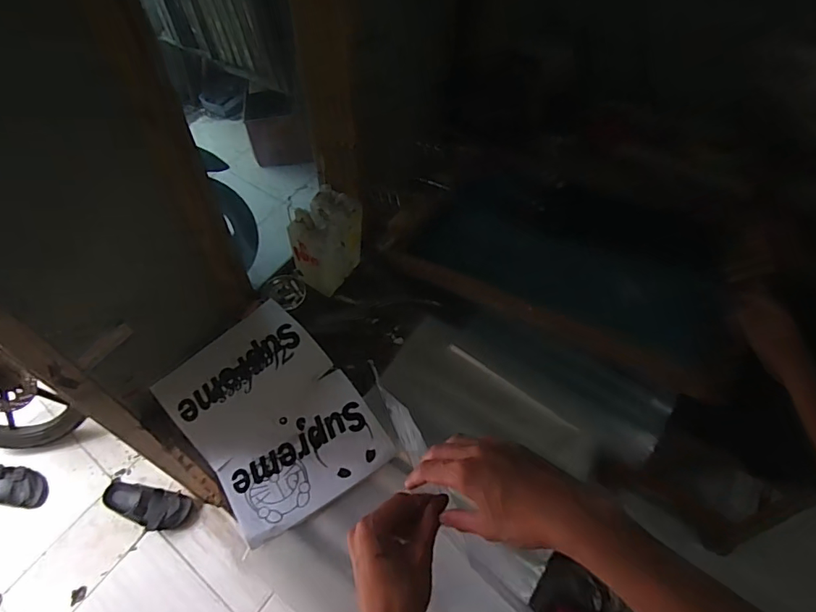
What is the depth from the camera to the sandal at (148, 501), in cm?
150.1
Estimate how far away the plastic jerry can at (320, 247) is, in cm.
107.7
